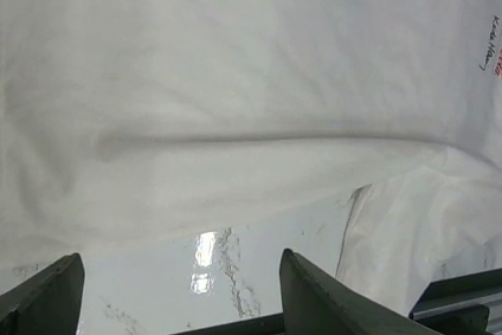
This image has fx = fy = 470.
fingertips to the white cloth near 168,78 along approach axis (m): 0.19
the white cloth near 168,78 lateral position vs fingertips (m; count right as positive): -0.01
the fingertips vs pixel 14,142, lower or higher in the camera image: lower
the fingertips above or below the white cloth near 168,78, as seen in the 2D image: below
